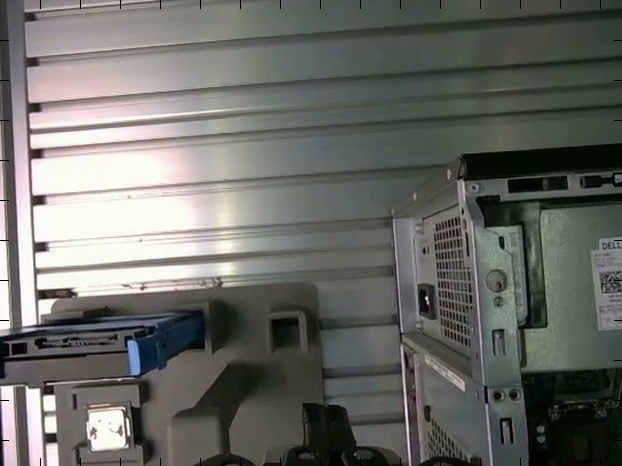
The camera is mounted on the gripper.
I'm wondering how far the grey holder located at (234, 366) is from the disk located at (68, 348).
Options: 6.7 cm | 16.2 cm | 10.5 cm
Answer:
16.2 cm
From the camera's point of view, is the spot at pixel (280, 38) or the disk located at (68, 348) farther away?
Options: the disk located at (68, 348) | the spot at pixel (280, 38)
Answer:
the spot at pixel (280, 38)
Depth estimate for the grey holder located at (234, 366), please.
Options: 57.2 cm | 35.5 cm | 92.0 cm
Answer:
35.5 cm
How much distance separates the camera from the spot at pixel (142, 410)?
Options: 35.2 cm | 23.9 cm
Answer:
35.2 cm
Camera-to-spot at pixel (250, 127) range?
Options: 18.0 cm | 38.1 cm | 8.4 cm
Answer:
38.1 cm
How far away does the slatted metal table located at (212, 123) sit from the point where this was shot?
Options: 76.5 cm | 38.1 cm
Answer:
38.1 cm
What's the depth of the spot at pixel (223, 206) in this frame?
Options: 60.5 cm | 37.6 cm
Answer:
37.6 cm
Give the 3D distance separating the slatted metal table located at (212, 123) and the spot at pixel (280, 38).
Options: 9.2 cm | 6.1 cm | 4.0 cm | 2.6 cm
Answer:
9.2 cm
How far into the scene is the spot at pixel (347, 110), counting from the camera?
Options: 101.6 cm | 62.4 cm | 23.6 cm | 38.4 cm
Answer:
38.4 cm
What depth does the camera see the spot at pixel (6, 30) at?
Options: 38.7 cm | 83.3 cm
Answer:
38.7 cm
